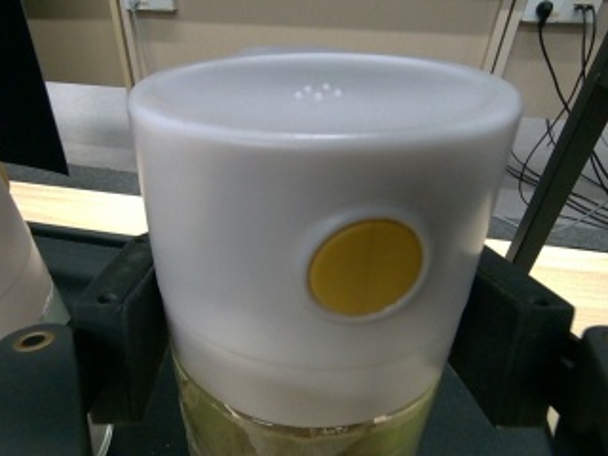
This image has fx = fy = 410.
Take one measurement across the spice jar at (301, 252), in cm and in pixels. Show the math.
Physical span: about 4.4 cm
Edges: (154, 252), (479, 252)
Apparent span = 479 - 154 = 325 px
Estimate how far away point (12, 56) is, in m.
1.033
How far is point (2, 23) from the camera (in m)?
0.994
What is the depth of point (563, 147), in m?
0.170
